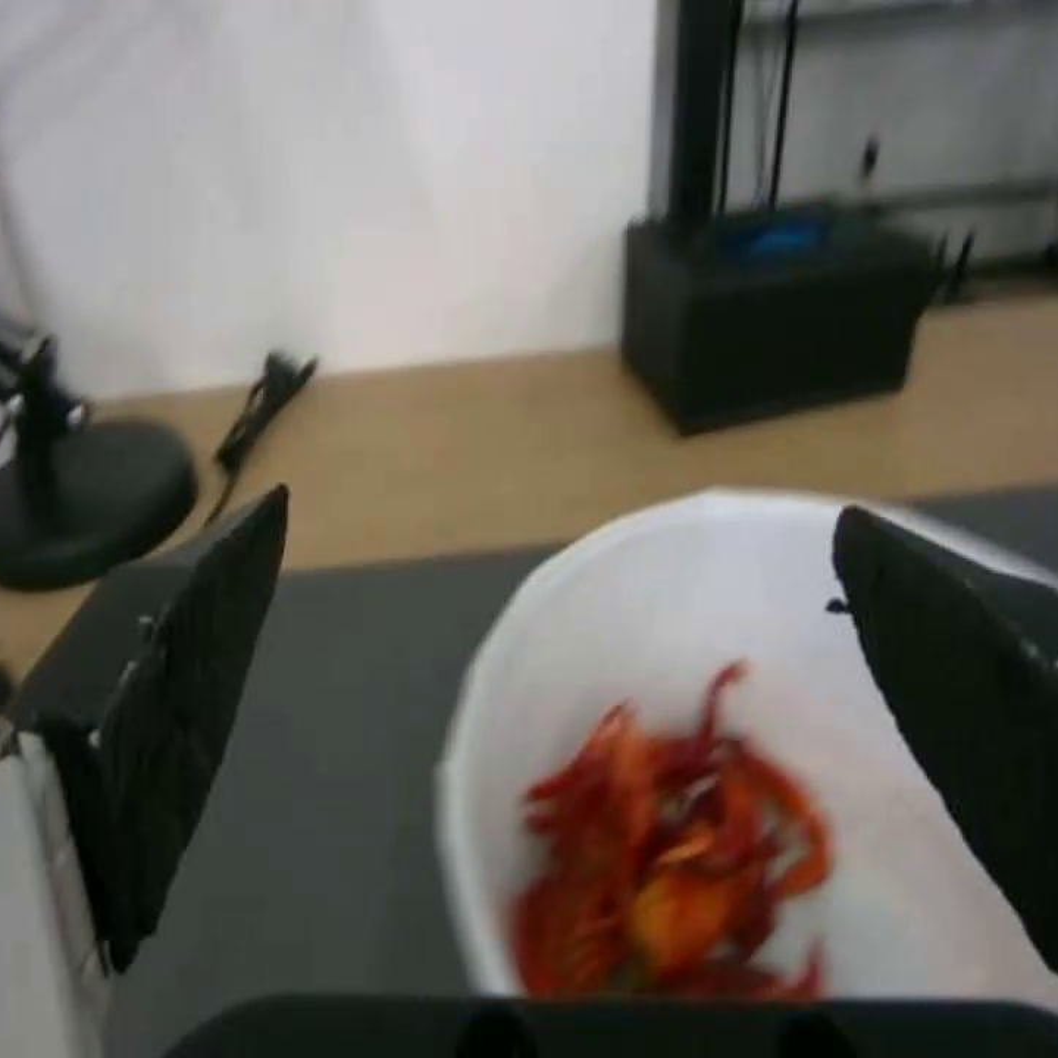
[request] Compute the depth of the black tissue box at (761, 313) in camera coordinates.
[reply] Its depth is about 49 cm.
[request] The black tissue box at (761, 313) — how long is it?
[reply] 23 cm, roughly.
